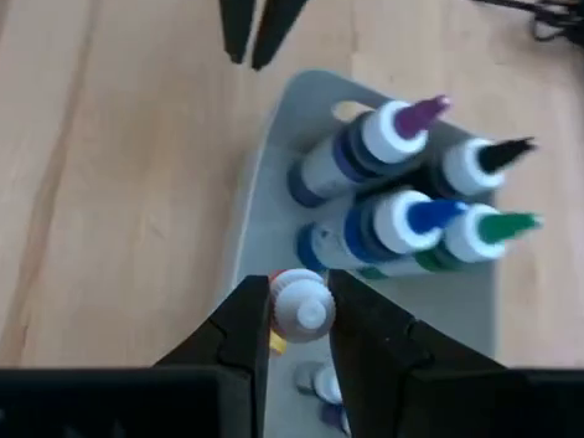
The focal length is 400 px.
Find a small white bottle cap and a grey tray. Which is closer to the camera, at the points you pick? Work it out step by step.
Small white bottle cap: at (468, 176), depth ~ 19.8 cm
Grey tray: at (448, 299), depth ~ 23.9 cm
Depths: 19.8 < 23.9
Answer: small white bottle cap
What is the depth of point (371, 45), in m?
0.340
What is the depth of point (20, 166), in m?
0.219
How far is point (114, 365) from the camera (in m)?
0.211
